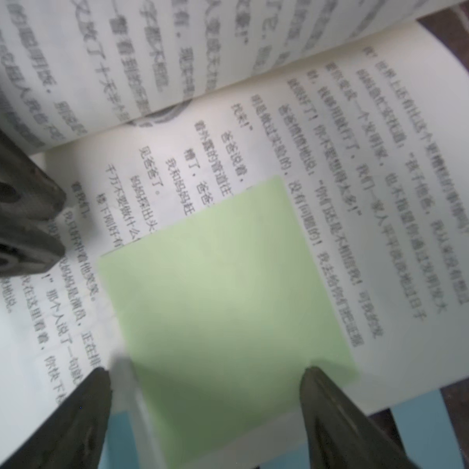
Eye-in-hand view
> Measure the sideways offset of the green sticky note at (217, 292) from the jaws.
right by 4 millimetres
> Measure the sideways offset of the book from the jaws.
right by 38 millimetres
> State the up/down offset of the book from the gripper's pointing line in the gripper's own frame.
up by 45 millimetres
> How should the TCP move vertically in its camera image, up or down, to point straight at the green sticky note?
up
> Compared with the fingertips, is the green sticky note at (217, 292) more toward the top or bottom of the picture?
top
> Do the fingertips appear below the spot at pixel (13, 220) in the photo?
yes
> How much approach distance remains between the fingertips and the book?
33 millimetres
